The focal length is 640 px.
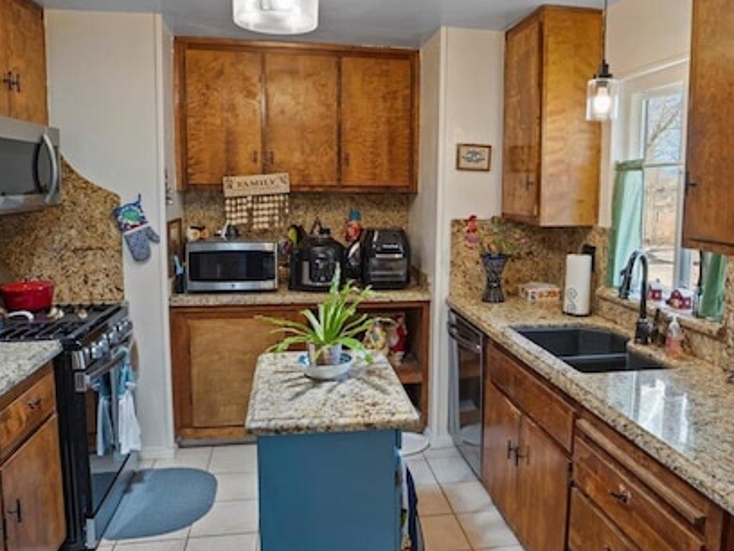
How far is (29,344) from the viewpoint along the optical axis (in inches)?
98.6

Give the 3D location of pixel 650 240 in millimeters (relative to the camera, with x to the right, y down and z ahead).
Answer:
(1266, -156, 2742)

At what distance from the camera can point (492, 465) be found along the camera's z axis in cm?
291

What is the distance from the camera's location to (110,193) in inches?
133

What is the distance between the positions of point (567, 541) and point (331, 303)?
3.68 feet

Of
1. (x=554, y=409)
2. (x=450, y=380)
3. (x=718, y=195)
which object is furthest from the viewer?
(x=450, y=380)

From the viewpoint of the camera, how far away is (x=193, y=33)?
3.57 metres

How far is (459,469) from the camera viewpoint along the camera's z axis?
133 inches

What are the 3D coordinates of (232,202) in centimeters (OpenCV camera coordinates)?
(-81, -45, 396)

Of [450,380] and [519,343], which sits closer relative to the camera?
[519,343]

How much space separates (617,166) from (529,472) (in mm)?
1478

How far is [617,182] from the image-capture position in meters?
2.92

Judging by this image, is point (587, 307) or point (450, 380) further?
point (450, 380)

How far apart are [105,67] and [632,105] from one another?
2.59 metres

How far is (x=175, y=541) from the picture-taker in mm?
2807

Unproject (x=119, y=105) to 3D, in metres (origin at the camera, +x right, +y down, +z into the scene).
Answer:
(-1.25, -0.86, 3.32)

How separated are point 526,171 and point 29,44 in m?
2.45

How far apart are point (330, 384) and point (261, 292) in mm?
1720

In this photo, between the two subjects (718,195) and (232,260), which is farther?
(232,260)

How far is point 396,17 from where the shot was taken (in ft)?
10.3

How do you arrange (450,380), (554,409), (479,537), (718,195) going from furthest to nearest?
(450,380) > (479,537) > (554,409) > (718,195)

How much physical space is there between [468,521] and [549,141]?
1797 mm

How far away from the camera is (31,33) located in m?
3.12
